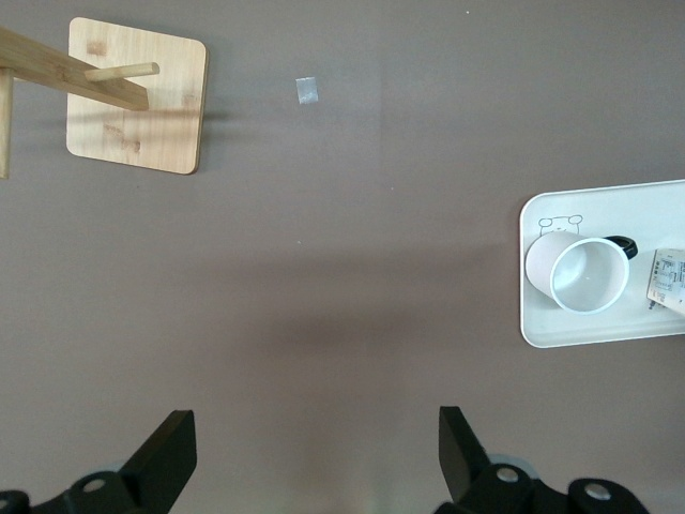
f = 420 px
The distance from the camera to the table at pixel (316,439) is 62.2 centimeters.
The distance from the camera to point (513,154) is 53.9 centimeters.
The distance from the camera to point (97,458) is 62.2 centimeters.
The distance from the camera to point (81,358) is 58.8 centimeters.
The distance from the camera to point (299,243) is 55.8 centimeters.
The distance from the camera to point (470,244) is 56.3 centimeters.
